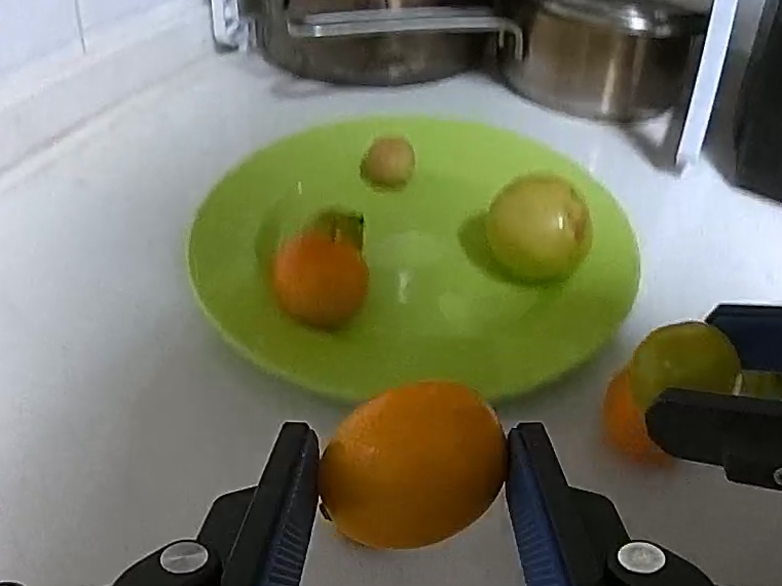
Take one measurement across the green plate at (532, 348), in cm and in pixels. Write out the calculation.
True span ≈ 21.5 cm
Edge pixels: (186, 262), (639, 256)
Span in the image = sqrt((639 - 186)^2 + (262 - 256)^2) = 453 px
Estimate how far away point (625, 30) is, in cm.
38.5
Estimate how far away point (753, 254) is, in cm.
33.5
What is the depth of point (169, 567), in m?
0.07
